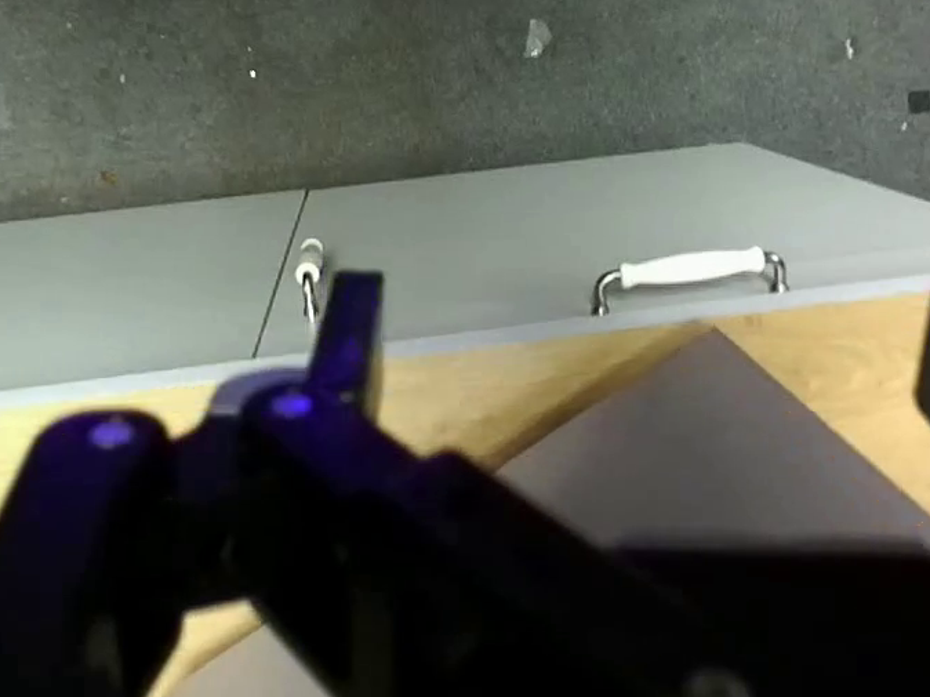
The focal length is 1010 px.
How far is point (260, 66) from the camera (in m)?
1.582
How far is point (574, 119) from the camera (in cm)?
160.8
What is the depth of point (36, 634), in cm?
7.8
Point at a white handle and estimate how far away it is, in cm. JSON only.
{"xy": [694, 268], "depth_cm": 68.0}
